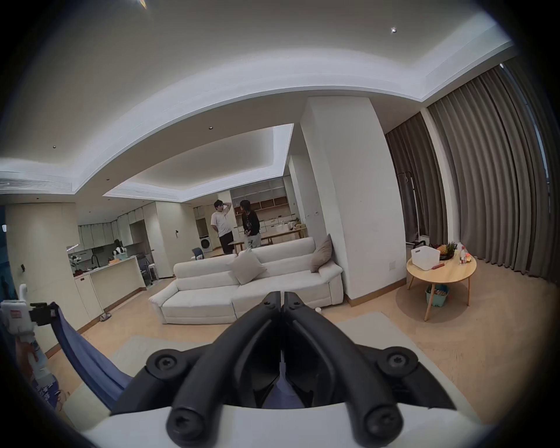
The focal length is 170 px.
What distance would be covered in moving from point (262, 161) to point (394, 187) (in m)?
3.584

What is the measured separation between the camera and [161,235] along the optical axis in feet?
13.474

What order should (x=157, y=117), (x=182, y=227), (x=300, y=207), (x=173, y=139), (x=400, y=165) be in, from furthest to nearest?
(x=182, y=227)
(x=300, y=207)
(x=400, y=165)
(x=173, y=139)
(x=157, y=117)

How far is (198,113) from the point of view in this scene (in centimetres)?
128.9

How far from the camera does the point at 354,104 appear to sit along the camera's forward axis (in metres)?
1.433

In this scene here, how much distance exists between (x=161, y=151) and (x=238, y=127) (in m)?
1.083

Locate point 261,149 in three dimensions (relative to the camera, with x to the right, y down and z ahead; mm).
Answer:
(-412, -1694, 3494)

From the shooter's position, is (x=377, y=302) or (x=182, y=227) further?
(x=182, y=227)

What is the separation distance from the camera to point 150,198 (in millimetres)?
3656

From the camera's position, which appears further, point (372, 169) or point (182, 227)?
point (182, 227)

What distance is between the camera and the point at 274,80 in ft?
4.230

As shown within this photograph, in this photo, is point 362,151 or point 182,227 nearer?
point 362,151

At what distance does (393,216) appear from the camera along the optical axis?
60.79 inches

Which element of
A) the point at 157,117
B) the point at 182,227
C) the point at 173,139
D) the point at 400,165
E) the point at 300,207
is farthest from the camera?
the point at 182,227

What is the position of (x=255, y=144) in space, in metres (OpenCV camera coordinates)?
(-0.490, -1.641, 3.149)

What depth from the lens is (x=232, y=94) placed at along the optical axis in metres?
1.286

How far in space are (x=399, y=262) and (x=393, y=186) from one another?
34.75 inches

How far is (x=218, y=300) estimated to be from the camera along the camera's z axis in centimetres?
181.3

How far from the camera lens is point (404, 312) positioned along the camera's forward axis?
1181mm

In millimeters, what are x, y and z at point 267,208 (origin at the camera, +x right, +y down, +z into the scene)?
(-417, -528, 5414)

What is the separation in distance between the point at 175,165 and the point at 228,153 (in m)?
1.191

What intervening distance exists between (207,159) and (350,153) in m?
2.944

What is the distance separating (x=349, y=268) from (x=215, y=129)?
2.203 metres
